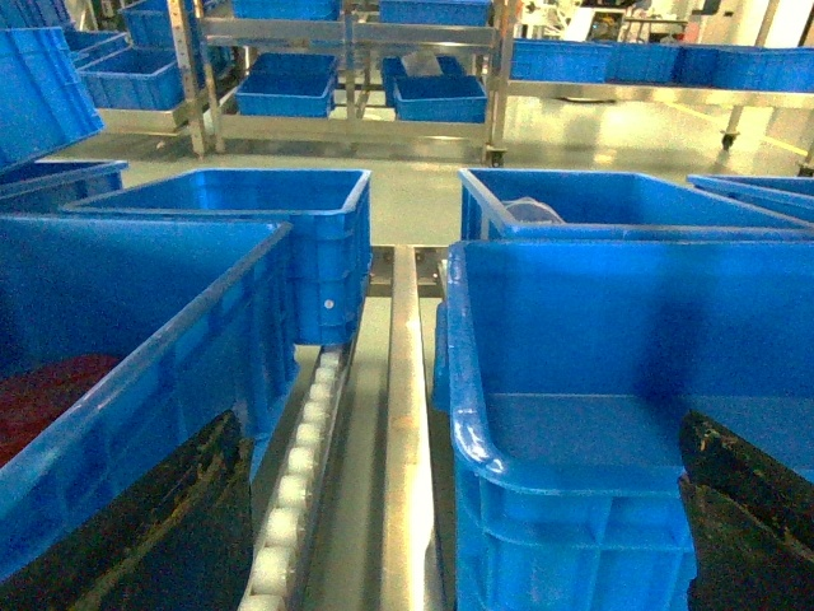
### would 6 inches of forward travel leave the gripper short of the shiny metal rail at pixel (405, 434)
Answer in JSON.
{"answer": true}

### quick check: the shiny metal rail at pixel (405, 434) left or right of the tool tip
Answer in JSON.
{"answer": "left"}

